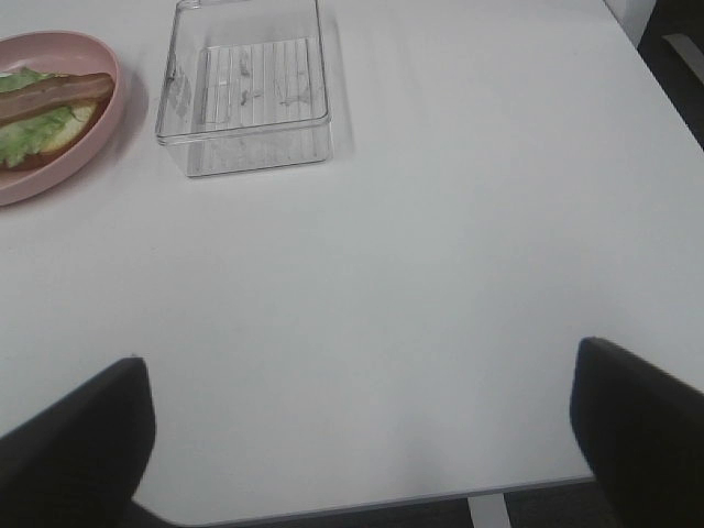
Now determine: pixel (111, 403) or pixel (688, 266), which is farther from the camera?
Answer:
pixel (688, 266)
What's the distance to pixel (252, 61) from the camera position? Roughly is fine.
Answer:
about 53 centimeters
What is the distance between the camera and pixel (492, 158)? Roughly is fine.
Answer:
about 43 centimeters
